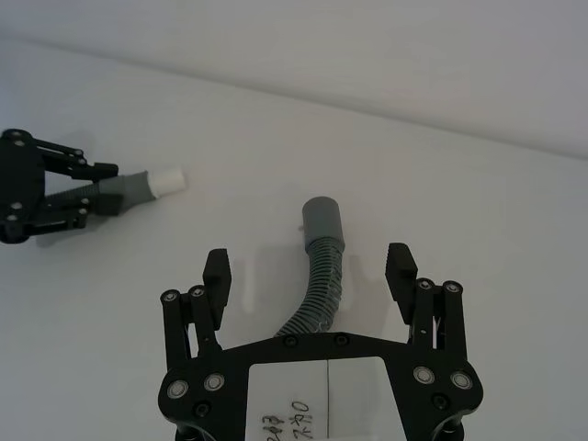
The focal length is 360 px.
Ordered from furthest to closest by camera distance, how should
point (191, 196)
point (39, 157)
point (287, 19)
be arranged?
point (287, 19)
point (191, 196)
point (39, 157)

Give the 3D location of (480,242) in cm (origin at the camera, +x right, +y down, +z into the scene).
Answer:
(13.5, 1.6, 26.1)

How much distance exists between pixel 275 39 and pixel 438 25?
0.163 metres

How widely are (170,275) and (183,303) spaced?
119 millimetres

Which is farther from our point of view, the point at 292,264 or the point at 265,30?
the point at 265,30

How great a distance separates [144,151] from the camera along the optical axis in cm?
34.3

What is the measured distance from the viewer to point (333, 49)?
352 millimetres

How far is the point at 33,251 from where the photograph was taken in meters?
0.278

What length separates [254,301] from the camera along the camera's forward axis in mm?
244

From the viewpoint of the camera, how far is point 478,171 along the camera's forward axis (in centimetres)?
30.5

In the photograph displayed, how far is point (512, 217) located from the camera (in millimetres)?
273

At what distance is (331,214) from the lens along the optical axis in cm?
24.1

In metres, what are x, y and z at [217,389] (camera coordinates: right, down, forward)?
(-0.023, 0.049, 0.104)

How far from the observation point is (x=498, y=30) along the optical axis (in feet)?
0.903

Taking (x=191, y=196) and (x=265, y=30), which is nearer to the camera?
(x=191, y=196)

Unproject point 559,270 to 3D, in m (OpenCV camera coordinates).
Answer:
(0.180, 0.034, 0.243)

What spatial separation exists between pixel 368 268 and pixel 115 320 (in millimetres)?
176

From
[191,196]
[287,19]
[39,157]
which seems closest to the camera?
[39,157]

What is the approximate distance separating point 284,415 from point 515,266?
0.715 ft

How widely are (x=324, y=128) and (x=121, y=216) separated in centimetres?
19.9

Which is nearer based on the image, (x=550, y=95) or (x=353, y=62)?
(x=550, y=95)

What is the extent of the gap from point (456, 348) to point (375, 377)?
0.122 ft

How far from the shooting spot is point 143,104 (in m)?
0.390
